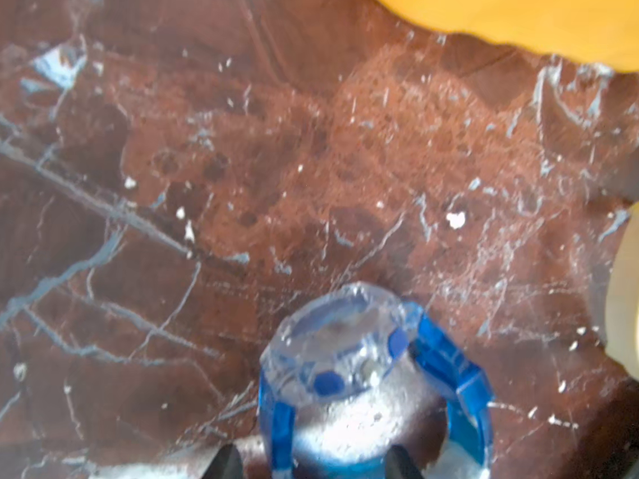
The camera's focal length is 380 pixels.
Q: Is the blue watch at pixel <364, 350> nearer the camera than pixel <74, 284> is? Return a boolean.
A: True
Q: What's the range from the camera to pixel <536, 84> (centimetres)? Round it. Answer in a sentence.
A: The z-distance from the camera to pixel <536, 84> is 13 cm.
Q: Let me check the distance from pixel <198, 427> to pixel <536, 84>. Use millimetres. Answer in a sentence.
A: The actual distance between pixel <198, 427> and pixel <536, 84> is close to 152 mm.
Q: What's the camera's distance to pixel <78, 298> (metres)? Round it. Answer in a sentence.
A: Pixel <78, 298> is at a depth of 0.11 m.
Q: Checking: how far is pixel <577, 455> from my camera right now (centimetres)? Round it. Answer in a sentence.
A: Relative to the camera, pixel <577, 455> sits at a depth of 14 cm.
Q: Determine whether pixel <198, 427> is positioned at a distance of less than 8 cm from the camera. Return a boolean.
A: False
